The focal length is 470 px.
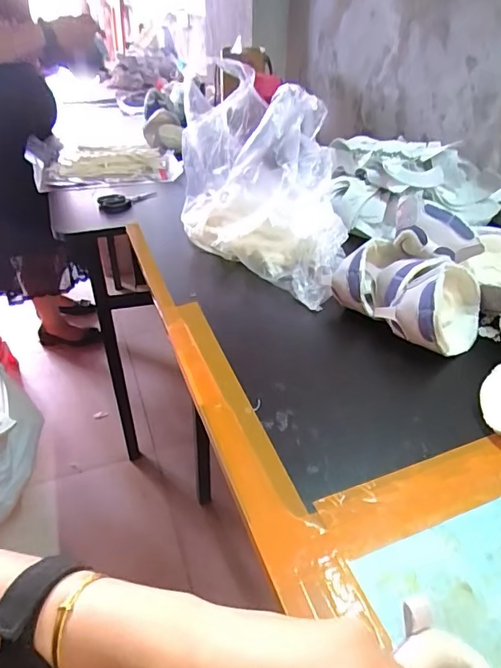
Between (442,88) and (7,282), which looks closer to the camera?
(442,88)

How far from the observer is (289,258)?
664 mm

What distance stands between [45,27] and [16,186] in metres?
0.377

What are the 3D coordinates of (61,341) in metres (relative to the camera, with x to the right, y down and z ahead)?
(-0.706, 0.028, 1.741)

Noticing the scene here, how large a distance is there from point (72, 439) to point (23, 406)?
33.1 centimetres

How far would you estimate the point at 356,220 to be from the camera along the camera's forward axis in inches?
28.65

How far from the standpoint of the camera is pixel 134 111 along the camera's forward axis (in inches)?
60.94

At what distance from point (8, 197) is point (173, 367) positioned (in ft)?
2.340

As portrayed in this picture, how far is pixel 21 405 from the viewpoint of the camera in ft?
3.701

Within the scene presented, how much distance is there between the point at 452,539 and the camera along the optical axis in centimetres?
33.0

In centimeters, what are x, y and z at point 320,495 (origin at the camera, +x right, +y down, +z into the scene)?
(5.4, 12.6, 36.2)

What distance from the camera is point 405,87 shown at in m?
0.980

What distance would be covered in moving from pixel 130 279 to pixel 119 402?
2.606 ft

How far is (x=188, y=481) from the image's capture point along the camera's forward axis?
1272mm

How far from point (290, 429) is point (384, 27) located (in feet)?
3.380

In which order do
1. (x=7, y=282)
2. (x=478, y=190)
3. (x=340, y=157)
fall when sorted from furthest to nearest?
(x=7, y=282), (x=340, y=157), (x=478, y=190)

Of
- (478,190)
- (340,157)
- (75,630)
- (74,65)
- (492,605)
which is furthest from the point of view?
(74,65)

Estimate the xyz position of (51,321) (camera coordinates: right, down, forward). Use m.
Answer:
(-0.777, -0.048, 1.816)

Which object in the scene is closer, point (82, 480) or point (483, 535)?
point (483, 535)

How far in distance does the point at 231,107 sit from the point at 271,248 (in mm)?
260

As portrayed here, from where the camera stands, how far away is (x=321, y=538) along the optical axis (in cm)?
33.1

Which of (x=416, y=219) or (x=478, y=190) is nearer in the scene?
(x=416, y=219)

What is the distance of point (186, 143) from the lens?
0.794 meters
